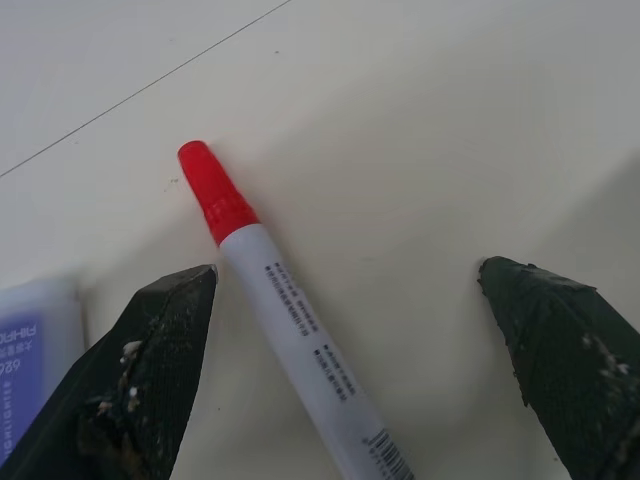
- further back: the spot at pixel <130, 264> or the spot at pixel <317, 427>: The spot at pixel <130, 264>.
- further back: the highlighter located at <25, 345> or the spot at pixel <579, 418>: The highlighter located at <25, 345>.
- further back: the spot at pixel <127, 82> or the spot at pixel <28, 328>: The spot at pixel <127, 82>.
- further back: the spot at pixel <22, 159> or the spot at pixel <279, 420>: The spot at pixel <22, 159>.
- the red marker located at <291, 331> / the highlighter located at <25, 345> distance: 3 inches.
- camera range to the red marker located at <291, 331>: 4 inches.
